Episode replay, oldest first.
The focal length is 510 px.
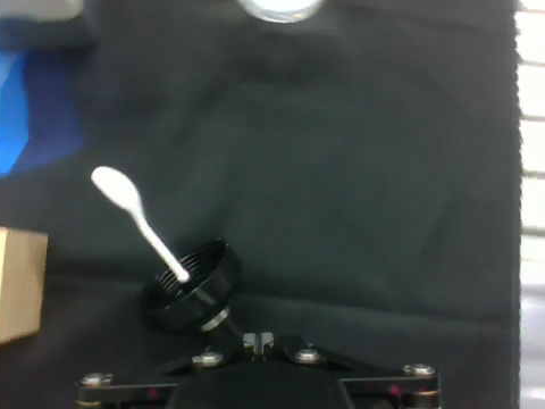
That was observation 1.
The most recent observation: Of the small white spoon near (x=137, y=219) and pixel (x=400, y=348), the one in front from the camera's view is the small white spoon near (x=137, y=219).
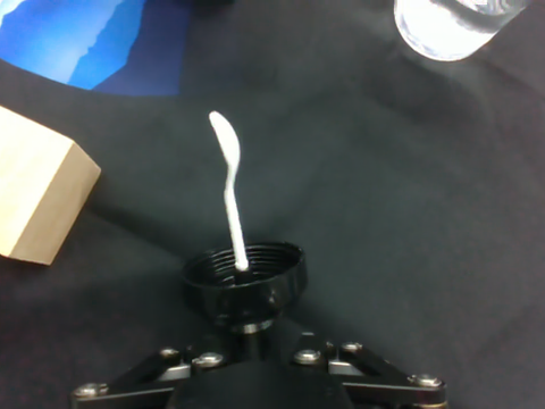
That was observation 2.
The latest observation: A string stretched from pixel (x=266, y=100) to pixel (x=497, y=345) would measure 8 inches.
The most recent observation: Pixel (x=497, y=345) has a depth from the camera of 12 inches.
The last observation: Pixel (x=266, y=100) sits 12 inches from the camera.
